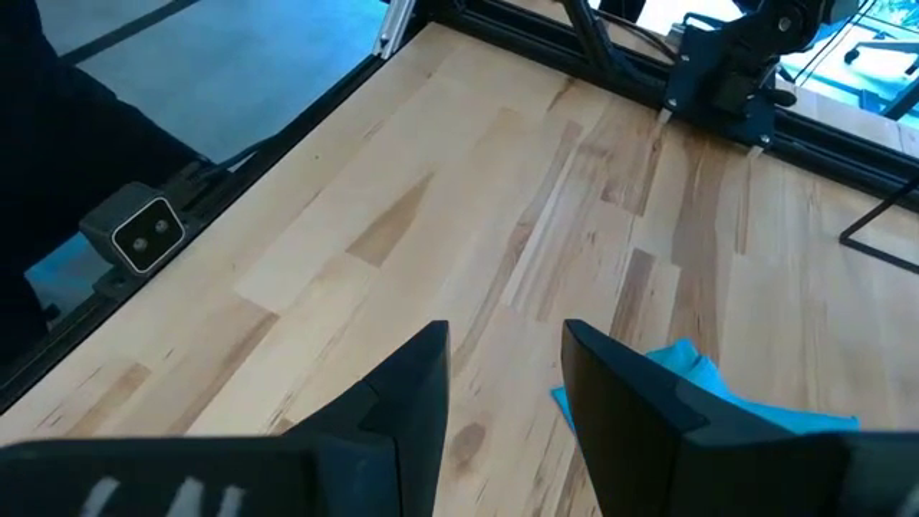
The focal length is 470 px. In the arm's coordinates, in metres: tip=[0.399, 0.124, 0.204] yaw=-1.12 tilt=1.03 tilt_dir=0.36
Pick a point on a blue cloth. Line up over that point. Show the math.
Blue cloth: pixel (678, 358)
Where the gripper would land: (430, 508)
Offset right in the image ~ 0.174 m
Offset up in the image ~ 0.100 m
Image right, in the arm's axes = (cos(yaw), sin(yaw)) = (cos(-1.12), sin(-1.12)) = (0.436, -0.900)
Image up, in the arm's axes = (-sin(yaw), cos(yaw)) = (0.900, 0.436)
Move = offset right * image right + offset up * image up = 0.174 * (0.436, -0.900) + 0.100 * (0.900, 0.436) = (0.166, -0.113) m
Goal = tip + move = (0.399, 0.124) + (0.166, -0.113) = (0.565, 0.011) m
Length of the move = sqrt(0.166**2 + (-0.113)**2) = 0.201 m
Lined up already (within 0.02 m)? 0.201 >= 0.02, so no
